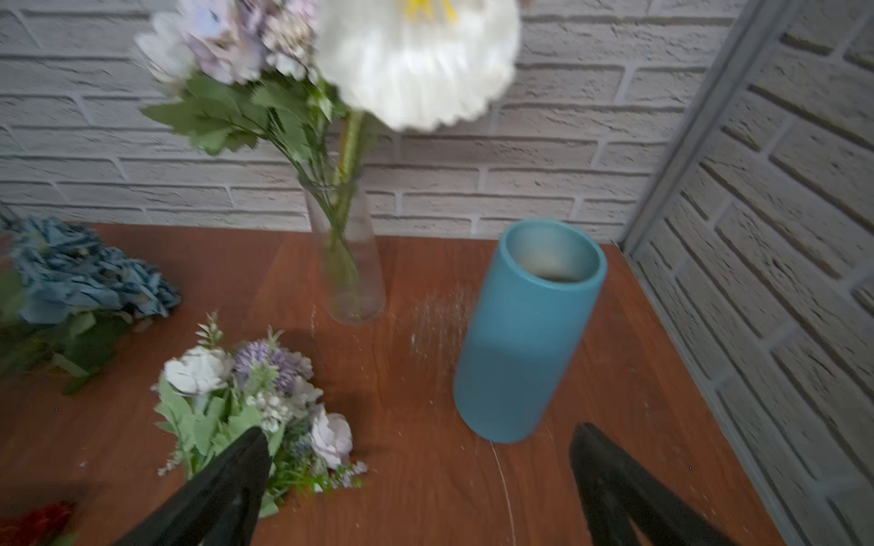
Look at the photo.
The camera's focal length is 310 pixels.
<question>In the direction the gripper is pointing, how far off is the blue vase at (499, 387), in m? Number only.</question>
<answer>0.129</answer>
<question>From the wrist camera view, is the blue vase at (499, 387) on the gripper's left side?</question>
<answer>no</answer>
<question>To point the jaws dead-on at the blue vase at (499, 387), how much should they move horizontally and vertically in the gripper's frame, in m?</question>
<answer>0.071 right / 0.118 down</answer>
